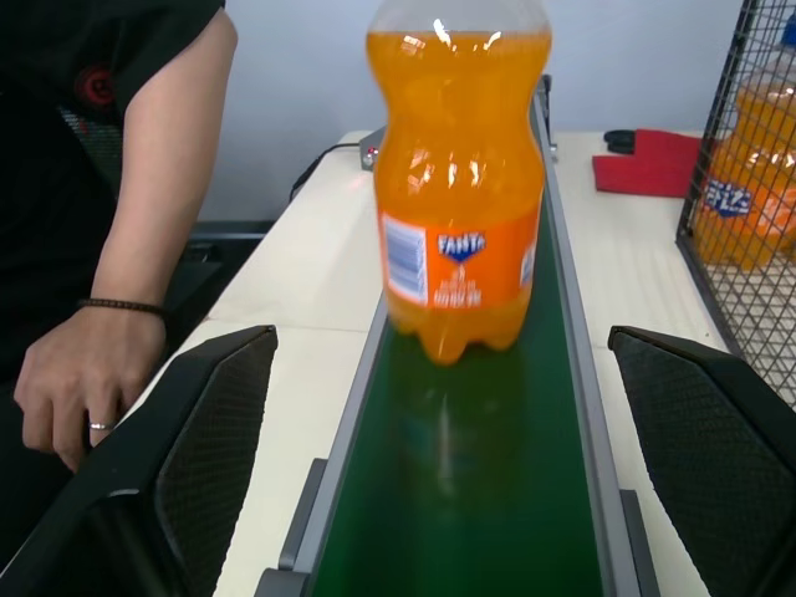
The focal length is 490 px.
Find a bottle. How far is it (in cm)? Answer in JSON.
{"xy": [459, 187], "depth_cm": 16.1}
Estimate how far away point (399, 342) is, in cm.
20.4
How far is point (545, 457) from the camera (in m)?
0.155
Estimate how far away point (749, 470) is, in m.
0.063
